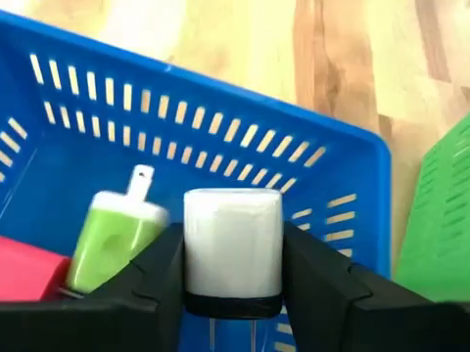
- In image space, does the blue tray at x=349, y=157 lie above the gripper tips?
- Yes.
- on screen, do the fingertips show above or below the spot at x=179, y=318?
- In the 2D image, the fingertips are above the spot at x=179, y=318.
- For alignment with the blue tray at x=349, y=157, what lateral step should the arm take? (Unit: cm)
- Should be 4.4 centimetres right.
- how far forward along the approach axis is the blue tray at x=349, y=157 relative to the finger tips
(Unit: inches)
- Roughly 0.7 inches ahead of the tips.
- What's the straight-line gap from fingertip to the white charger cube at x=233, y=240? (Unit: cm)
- Looks like 2.6 centimetres.
